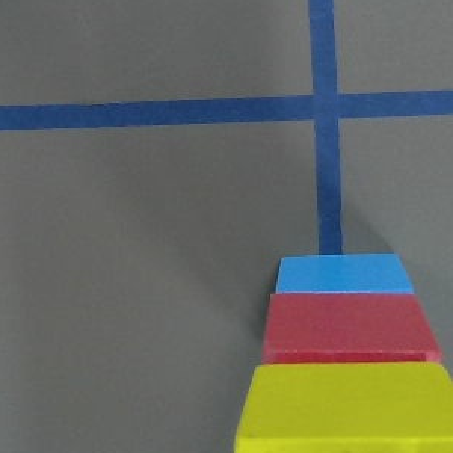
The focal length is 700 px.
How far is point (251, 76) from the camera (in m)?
0.28
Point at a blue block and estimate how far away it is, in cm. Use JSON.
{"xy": [307, 274], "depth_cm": 26.5}
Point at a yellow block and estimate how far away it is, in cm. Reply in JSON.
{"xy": [334, 437], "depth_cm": 14.6}
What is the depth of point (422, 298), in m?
0.29
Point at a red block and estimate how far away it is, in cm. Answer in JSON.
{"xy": [311, 326], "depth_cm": 21.5}
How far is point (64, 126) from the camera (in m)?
0.29
